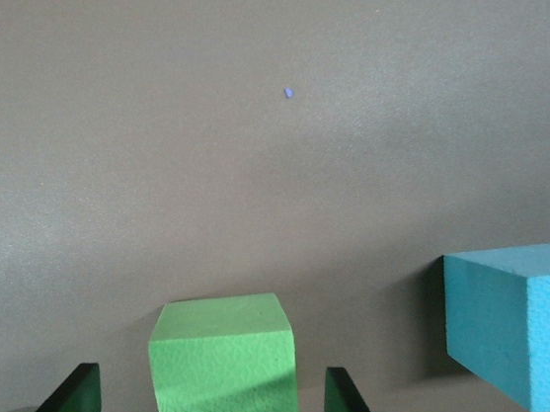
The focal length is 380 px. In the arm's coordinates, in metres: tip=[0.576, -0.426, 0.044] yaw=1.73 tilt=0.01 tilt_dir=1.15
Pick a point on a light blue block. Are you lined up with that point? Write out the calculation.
Light blue block: pixel (496, 288)
Going straight down, the gripper lands at: (213, 386)
Gap right in the image: about 0.126 m
Gap up in the image: about 0.039 m
Image right, in the arm's axes = (cos(yaw), sin(yaw)) = (cos(1.73), sin(1.73)) = (-0.159, 0.987)
Image up, in the arm's axes = (-sin(yaw), cos(yaw)) = (-0.987, -0.159)
Move = gap right * image right + gap up * image up = 0.126 * (-0.159, 0.987) + 0.039 * (-0.987, -0.159) = (-0.059, 0.118) m
New position = tip + move = (0.576, -0.426) + (-0.059, 0.118) = (0.517, -0.308) m
Distance to move = sqrt((-0.059)^2 + 0.118^2) = 0.132 m
Lined up (within 0.02 m)? 0.132 >= 0.02, so no
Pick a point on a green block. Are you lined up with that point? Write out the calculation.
Green block: pixel (221, 353)
Going straight down, the gripper lands at: (213, 386)
Gap right in the image: about 0.004 m
Gap up in the image: about 0.019 m
Image right, in the arm's axes = (cos(yaw), sin(yaw)) = (cos(1.73), sin(1.73)) = (-0.159, 0.987)
Image up, in the arm's axes = (-sin(yaw), cos(yaw)) = (-0.987, -0.159)
Move = gap right * image right + gap up * image up = 0.004 * (-0.159, 0.987) + 0.019 * (-0.987, -0.159) = (-0.019, 0.001) m
New position = tip + move = (0.576, -0.426) + (-0.019, 0.001) = (0.557, -0.425) m
Distance to move = sqrt((-0.019)^2 + 0.001^2) = 0.019 m
Lined up (within 0.02 m)? 0.019 < 0.02, so yes
